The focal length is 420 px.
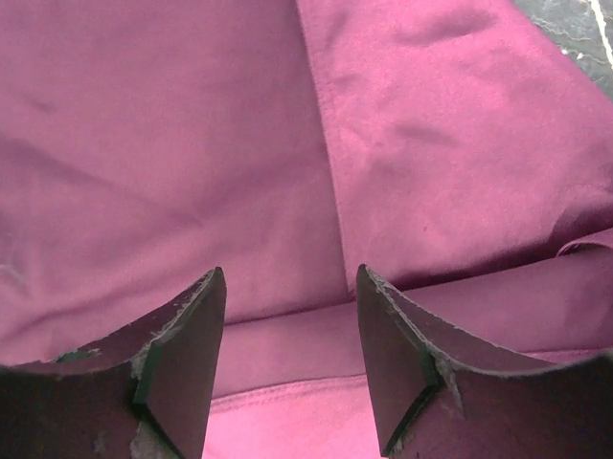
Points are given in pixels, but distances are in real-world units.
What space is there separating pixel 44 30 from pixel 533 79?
220 mm

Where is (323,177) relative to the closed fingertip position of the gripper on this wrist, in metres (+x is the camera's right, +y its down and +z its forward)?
(0.013, -0.041, 0.042)

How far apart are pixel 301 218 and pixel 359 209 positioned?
0.027 metres

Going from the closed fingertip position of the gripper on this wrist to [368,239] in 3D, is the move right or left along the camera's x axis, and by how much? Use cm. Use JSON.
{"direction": "right", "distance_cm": 3.5}

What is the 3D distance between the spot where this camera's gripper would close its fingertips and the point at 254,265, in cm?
5.5

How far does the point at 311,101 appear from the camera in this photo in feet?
0.609

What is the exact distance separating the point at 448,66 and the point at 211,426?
8.30 inches

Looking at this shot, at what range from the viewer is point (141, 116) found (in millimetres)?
190

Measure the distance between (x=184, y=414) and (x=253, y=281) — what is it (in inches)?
4.40

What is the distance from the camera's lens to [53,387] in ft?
0.141

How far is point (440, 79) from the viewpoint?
0.182 meters

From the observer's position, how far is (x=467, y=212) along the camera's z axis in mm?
191

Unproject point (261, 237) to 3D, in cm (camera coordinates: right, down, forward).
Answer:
(-2.2, 0.4, 19.8)

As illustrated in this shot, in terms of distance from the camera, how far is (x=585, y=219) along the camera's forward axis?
0.189m

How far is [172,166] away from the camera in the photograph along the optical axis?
0.194 metres

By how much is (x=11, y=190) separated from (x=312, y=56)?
0.525 feet

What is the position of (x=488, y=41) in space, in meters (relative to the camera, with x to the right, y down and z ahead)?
(0.077, -0.080, 0.178)

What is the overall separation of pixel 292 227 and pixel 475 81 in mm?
103

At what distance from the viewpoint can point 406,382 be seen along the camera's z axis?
0.083 metres

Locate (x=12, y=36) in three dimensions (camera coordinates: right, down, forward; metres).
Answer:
(-0.136, -0.089, 0.187)

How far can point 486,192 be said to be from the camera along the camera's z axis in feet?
0.621

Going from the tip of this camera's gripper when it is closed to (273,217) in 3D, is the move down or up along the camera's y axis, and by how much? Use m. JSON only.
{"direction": "up", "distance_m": 0.023}
